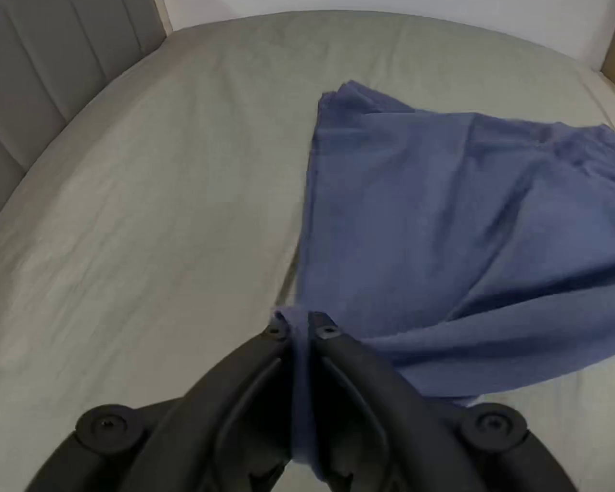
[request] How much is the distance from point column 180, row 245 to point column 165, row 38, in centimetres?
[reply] About 81.4 centimetres.
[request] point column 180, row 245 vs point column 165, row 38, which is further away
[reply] Point column 165, row 38.
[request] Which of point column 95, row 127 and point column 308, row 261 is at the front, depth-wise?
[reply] Point column 308, row 261.
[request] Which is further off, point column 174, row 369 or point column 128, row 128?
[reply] Point column 128, row 128.
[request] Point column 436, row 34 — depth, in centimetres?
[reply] About 44.2 centimetres.
